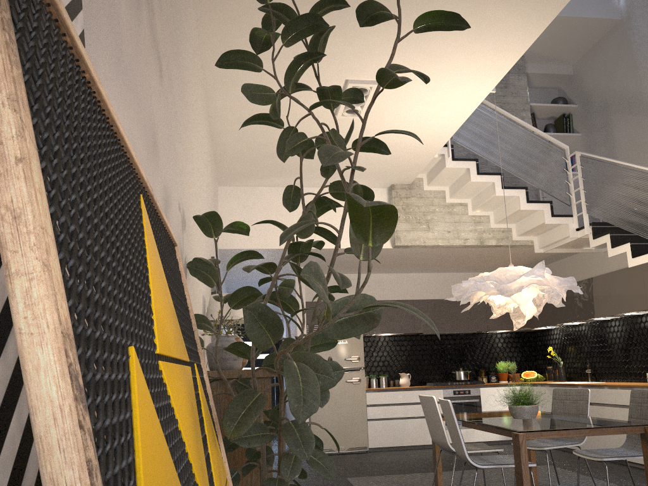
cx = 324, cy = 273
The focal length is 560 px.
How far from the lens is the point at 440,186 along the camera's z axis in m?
7.39

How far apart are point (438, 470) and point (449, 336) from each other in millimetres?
4141

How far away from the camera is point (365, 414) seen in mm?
8095

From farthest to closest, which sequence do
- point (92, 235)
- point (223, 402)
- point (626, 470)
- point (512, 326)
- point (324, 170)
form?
point (512, 326)
point (626, 470)
point (223, 402)
point (324, 170)
point (92, 235)

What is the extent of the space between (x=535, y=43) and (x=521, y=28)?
13.5ft

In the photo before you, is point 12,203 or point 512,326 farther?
point 512,326

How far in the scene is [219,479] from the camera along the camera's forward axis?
4.62 ft

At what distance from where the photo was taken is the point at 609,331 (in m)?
7.45

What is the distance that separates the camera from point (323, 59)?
14.3 ft

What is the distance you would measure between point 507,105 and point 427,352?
3.94m

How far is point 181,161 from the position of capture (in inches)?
109

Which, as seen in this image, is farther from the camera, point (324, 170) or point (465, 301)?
point (465, 301)

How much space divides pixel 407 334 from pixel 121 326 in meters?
8.63

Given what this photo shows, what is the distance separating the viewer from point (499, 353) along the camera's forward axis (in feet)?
30.4

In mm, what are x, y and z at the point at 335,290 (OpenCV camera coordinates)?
(57, 82, 2723)

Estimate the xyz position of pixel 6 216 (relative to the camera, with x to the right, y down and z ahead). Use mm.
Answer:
(-216, -39, 380)

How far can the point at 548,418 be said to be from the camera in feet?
14.8

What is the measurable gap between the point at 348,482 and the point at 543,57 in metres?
6.40

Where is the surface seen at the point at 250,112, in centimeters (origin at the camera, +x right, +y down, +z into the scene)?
(-68, -150, 520)

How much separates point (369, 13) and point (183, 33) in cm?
129

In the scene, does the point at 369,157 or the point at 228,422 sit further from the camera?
the point at 369,157

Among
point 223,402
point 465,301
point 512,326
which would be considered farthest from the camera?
point 512,326

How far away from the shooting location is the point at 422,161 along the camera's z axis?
6.57 m
